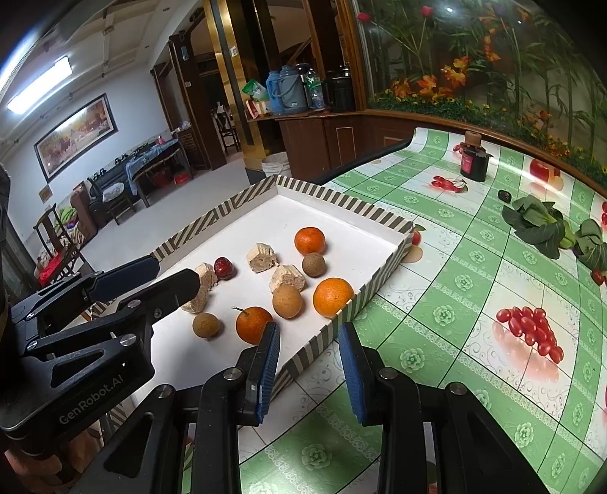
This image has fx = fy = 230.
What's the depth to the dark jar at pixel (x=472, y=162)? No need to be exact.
32 centimetres
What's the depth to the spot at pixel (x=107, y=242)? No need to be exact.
244 centimetres
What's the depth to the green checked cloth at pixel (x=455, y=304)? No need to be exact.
18 centimetres
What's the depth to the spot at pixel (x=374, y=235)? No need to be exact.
25 centimetres
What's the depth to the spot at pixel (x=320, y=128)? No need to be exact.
123 centimetres
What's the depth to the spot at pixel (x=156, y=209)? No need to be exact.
268 centimetres
